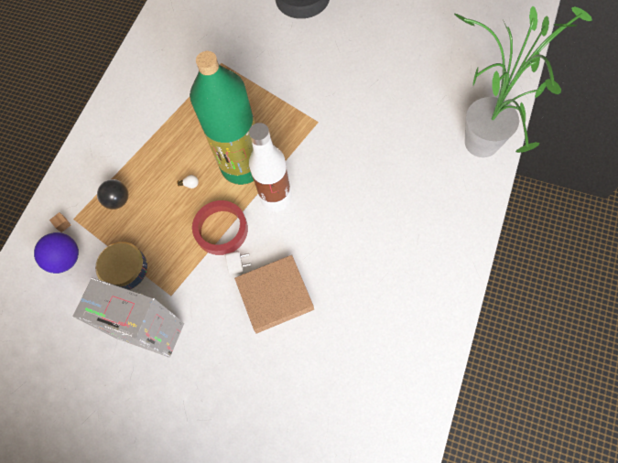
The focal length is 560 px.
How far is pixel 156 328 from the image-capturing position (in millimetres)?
852

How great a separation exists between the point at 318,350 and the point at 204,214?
0.323 meters

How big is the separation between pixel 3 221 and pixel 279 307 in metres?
1.431

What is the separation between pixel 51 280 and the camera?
3.325 feet

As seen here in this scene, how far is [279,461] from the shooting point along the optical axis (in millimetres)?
879

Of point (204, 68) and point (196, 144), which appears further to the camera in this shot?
point (196, 144)

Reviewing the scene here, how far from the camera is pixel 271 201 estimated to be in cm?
99.8

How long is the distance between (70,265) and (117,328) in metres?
0.252

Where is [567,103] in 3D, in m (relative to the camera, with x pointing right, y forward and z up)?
(0.690, 1.497, 0.341)

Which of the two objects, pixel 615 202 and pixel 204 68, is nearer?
pixel 204 68

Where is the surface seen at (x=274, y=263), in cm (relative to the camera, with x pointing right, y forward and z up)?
(-6.1, 97.0, -5.7)

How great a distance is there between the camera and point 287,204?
1.033 m

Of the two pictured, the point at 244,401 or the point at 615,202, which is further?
the point at 615,202

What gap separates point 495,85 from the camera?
2.611 ft

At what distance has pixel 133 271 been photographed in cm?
97.4

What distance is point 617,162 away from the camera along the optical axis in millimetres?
1646

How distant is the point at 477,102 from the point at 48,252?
0.799 meters
